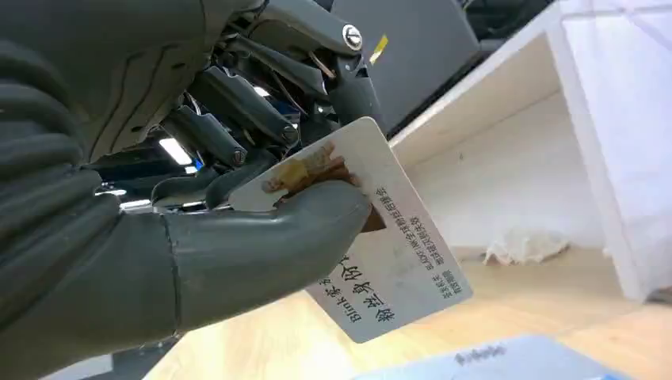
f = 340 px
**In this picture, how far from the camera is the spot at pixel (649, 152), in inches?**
10.1 in

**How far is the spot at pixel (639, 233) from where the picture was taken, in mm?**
245 mm

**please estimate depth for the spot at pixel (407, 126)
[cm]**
55.1 cm

